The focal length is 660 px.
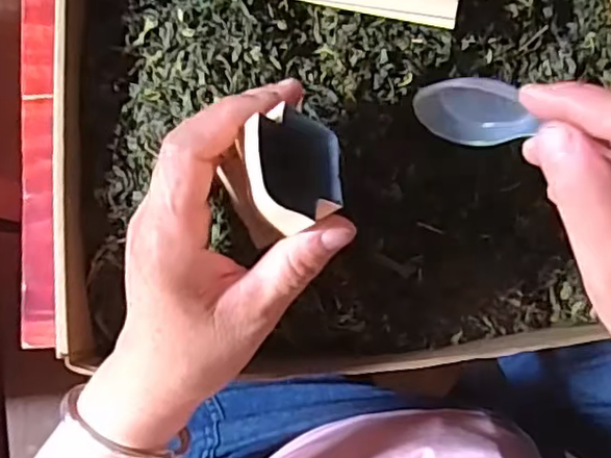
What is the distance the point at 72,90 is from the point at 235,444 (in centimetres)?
26.5

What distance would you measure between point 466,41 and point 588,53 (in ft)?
0.254

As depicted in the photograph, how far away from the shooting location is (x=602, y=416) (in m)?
0.480

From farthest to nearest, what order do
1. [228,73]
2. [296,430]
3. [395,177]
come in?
1. [296,430]
2. [395,177]
3. [228,73]

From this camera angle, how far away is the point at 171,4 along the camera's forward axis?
0.385 metres

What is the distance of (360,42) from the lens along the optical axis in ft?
1.177

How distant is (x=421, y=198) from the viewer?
1.355ft

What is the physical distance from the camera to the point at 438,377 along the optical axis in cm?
59.1

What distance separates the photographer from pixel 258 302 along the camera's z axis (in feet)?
0.929

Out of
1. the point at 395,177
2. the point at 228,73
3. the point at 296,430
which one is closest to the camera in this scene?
the point at 228,73

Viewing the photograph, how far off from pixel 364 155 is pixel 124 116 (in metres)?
0.137

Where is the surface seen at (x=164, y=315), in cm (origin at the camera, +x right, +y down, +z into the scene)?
(-5.6, 3.5, 27.9)

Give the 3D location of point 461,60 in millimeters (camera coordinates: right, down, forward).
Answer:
(90, -97, 368)

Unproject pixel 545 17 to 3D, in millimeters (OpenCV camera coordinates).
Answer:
(144, -126, 374)

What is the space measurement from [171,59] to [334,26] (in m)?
0.093

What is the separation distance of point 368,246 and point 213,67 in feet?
0.431

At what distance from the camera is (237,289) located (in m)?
0.286

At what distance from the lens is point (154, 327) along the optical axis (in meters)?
0.286

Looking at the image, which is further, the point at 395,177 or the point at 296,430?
the point at 296,430

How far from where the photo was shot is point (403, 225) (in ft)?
1.327

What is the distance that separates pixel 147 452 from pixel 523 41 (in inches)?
11.69

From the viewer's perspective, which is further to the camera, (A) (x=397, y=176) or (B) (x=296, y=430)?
(B) (x=296, y=430)
